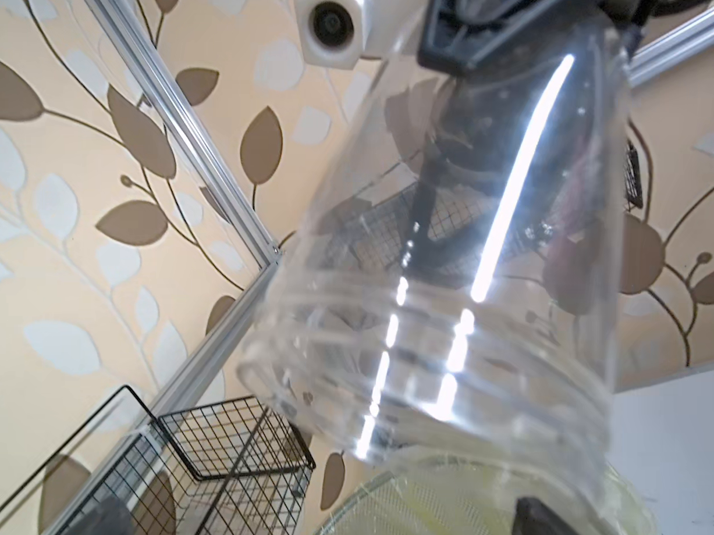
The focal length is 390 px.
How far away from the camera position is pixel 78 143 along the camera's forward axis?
1.494 ft

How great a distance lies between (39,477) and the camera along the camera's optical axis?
0.948ft

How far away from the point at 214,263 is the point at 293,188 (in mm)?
176

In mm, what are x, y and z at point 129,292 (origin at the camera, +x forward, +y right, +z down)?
(435, -269, 28)

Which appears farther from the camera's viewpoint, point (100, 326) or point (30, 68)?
point (30, 68)

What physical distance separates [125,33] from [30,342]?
470mm

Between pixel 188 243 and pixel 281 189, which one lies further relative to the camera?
pixel 281 189

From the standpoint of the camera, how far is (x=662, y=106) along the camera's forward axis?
53.3 centimetres

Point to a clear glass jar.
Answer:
(432, 289)

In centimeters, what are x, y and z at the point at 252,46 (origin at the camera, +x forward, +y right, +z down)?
(57.9, -15.4, -29.9)

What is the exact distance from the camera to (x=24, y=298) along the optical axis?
33.4cm

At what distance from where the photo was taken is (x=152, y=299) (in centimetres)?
45.7

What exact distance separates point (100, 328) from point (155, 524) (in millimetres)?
194

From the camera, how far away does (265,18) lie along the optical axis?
563mm

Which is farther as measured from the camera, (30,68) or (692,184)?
(692,184)

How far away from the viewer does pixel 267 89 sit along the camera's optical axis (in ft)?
1.967

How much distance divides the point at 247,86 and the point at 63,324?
41.4 centimetres

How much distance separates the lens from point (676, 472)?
0.505 m
